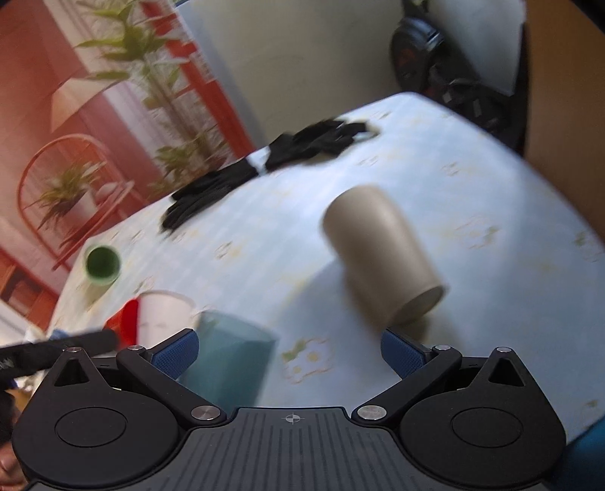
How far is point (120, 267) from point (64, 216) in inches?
24.65

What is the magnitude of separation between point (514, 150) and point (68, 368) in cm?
96.8

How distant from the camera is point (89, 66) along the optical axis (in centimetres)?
58.1

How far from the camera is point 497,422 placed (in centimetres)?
4.3

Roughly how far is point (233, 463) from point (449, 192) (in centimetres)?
31.7

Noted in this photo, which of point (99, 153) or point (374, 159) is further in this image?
point (99, 153)

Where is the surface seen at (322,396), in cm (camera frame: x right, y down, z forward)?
(2.6, 10.5, 20.5)

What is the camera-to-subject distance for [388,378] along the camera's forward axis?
193 mm

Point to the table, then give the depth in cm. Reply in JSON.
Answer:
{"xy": [492, 181], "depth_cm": 25.5}

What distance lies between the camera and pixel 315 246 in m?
0.302

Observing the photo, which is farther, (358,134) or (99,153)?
(99,153)

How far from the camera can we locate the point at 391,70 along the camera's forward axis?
44.78 inches

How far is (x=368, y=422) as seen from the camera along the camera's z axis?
5.4cm

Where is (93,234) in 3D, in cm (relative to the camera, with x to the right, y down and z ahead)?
(-73.8, -10.7, 87.0)

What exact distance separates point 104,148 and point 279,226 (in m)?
0.845

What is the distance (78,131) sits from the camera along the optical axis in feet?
2.210

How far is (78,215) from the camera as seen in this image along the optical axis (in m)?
0.800

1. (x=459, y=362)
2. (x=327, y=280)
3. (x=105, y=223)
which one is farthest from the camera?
(x=105, y=223)
